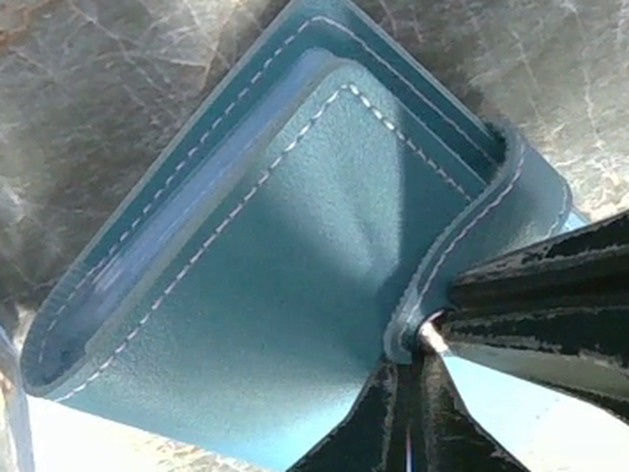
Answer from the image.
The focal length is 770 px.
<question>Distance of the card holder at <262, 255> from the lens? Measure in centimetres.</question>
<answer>12.3 centimetres.</answer>
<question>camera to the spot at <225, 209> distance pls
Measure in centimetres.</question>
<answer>11.7 centimetres.</answer>
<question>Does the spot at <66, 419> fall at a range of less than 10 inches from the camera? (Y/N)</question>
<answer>Y.</answer>
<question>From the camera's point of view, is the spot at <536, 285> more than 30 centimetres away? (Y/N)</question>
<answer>N.</answer>
